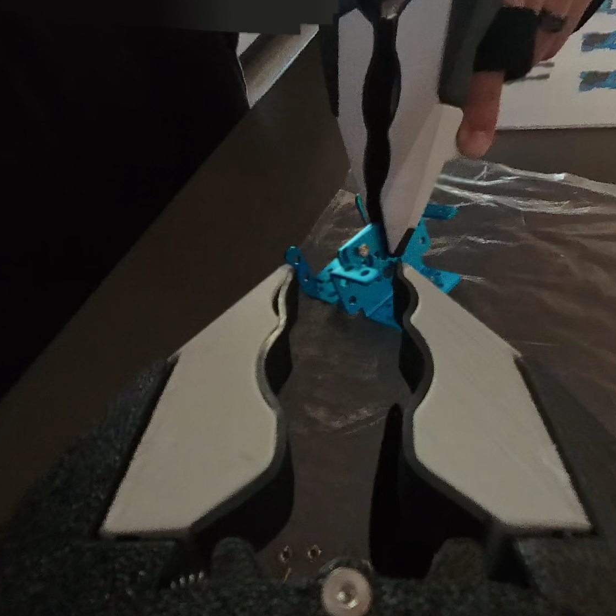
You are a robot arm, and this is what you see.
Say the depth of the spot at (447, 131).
16.4 centimetres
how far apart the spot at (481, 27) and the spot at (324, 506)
18.5 centimetres
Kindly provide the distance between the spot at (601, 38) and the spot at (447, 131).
19.9 centimetres
